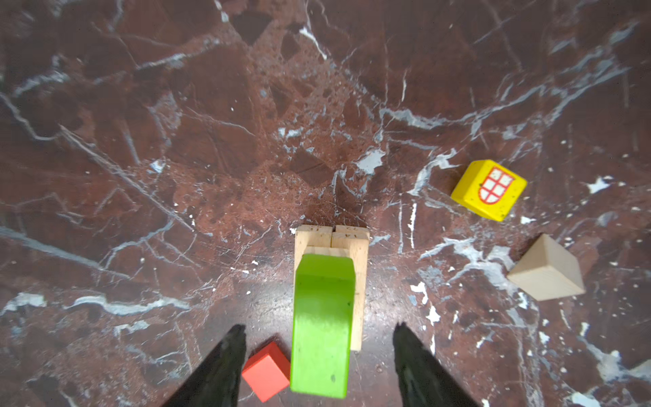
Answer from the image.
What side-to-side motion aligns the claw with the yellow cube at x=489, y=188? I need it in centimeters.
Right: 11.5 cm
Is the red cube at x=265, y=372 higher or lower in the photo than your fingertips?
Lower
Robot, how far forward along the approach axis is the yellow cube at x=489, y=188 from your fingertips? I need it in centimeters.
7.5 cm
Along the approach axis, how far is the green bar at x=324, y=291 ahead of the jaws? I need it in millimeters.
20 mm
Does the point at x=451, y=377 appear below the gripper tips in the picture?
Yes
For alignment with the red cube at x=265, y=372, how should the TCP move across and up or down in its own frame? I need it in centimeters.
Left: 4.0 cm; down: 10.9 cm
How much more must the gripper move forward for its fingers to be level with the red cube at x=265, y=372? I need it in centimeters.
4.8 cm
